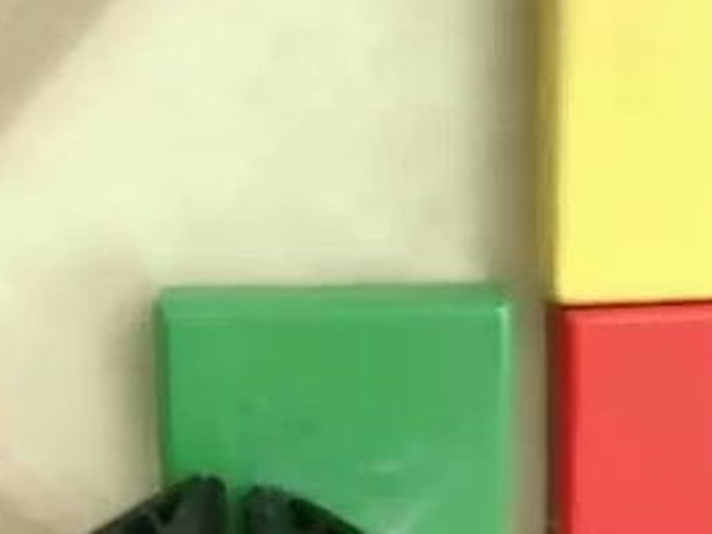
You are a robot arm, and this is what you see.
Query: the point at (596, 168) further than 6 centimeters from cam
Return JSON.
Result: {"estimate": true}
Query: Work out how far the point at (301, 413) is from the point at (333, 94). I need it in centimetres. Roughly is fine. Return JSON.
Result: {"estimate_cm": 3}
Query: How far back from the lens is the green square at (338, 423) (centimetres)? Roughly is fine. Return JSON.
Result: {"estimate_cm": 11}
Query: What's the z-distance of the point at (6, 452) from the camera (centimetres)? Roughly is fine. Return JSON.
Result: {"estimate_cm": 12}
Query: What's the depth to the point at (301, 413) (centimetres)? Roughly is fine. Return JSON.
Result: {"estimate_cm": 11}
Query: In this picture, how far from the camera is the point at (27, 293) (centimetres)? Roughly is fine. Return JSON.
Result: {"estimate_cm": 12}
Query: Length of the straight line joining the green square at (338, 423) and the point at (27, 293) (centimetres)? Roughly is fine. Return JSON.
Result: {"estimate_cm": 3}
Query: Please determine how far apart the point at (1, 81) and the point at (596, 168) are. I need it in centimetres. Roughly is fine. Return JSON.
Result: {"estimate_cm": 6}
